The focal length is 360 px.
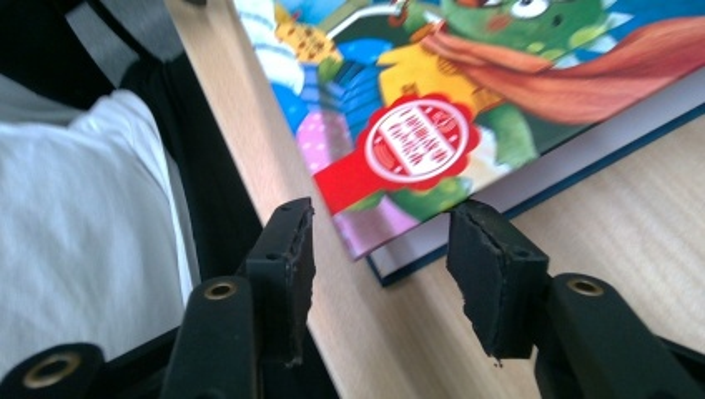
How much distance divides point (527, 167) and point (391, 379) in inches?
3.73

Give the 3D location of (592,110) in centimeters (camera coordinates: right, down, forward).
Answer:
(7.1, -2.6, 10.6)

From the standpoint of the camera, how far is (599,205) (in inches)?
5.10

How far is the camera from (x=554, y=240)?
5.09 inches

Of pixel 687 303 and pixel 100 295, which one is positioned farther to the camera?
pixel 100 295

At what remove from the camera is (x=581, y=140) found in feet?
0.455

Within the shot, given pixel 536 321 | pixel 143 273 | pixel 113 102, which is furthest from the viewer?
pixel 113 102

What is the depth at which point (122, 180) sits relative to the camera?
218 millimetres

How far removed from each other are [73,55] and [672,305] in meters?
0.492

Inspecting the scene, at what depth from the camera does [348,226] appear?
0.321 ft

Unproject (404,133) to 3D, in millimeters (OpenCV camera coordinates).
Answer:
(15, -18, 102)

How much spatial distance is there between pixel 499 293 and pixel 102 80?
0.478 metres

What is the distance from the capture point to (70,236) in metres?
0.177

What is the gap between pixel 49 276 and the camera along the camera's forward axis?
0.536 ft

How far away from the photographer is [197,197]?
23.1cm

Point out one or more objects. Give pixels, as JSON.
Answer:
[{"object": "book", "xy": [516, 82]}]

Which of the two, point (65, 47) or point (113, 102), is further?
point (65, 47)

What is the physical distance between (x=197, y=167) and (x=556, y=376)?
0.233m
